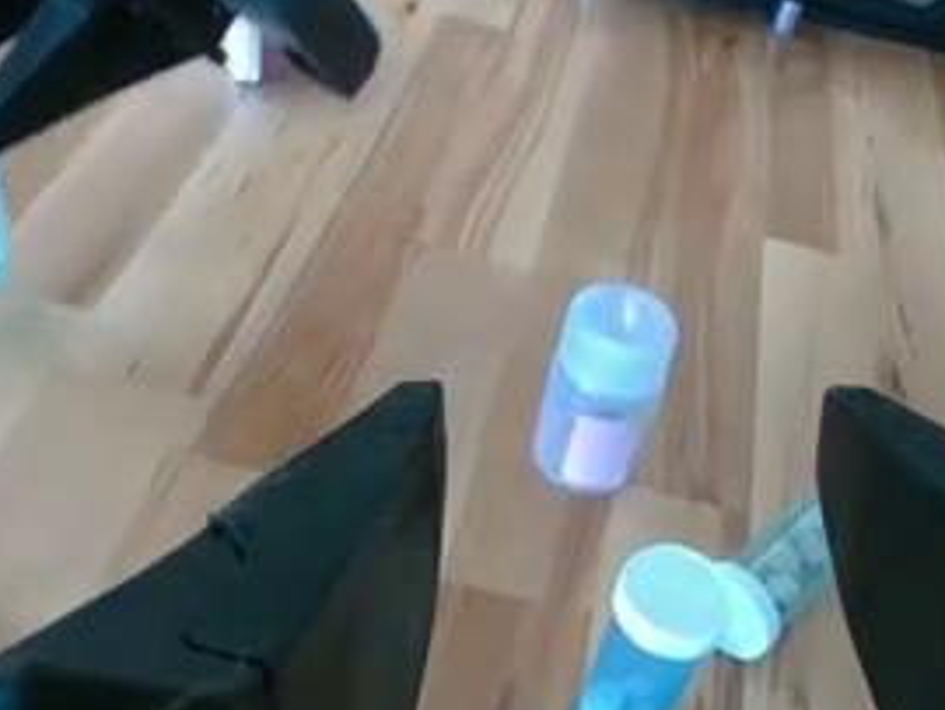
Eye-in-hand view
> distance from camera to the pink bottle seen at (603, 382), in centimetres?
It's 32 cm away.
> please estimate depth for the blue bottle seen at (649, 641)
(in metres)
Roughly 0.25 m from the viewpoint.
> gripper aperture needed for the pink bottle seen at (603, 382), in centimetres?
My estimate is 3 cm.
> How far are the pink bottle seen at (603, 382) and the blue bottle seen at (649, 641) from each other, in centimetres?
They're about 9 cm apart.
